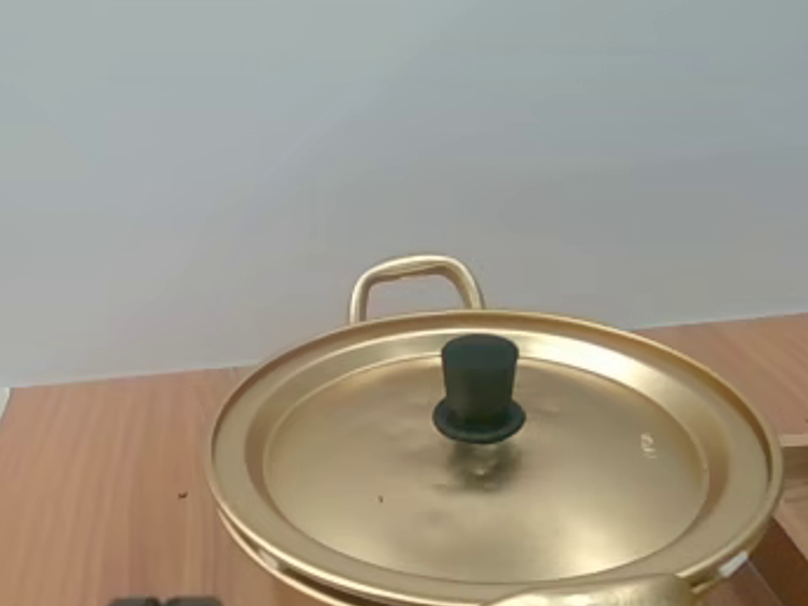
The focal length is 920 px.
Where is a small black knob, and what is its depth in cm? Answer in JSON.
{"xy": [482, 384], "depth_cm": 26.8}
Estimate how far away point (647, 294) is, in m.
0.485
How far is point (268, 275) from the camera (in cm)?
47.5
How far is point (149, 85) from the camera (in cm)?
42.2
